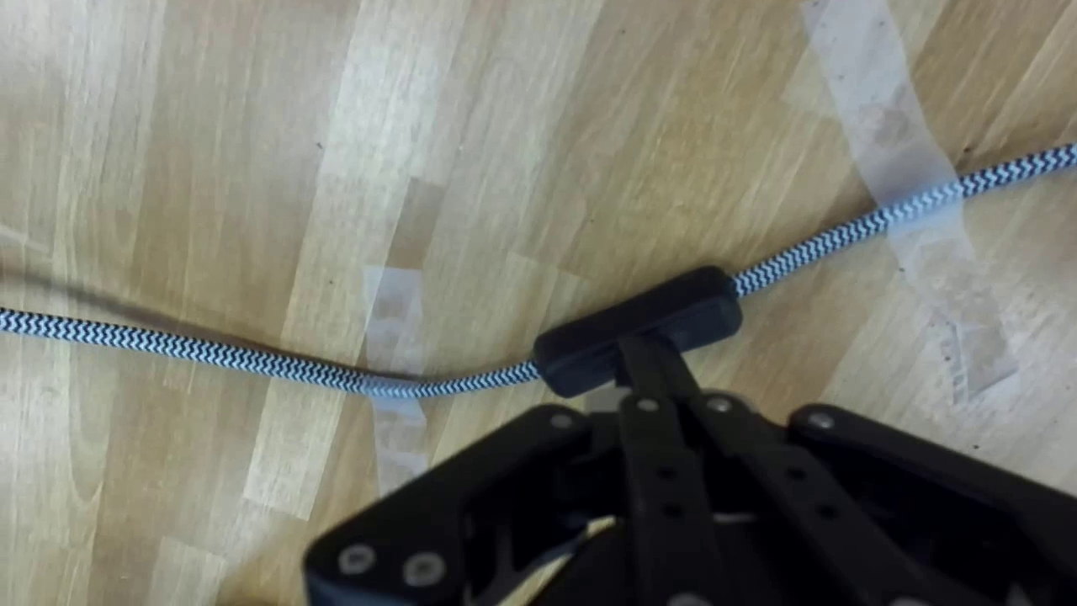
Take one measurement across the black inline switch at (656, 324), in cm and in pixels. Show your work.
True size ≈ 5.6 cm
Endpoints: (540, 374), (735, 292)
Size in the image = √((735 - 540)² + (374 - 292)²) = 212 px
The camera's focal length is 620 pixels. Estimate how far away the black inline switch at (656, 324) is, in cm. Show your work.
Distance = focal length · true size / size in the image = 620 · 5.6 / 212 = 16.4 cm
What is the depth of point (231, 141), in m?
0.17
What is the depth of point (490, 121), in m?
0.16
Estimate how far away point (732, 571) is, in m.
0.09
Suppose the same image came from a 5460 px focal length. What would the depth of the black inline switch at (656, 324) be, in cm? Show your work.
Distance = focal length · true size / size in the image = 5460 · 5.6 / 212 = 144.2 cm
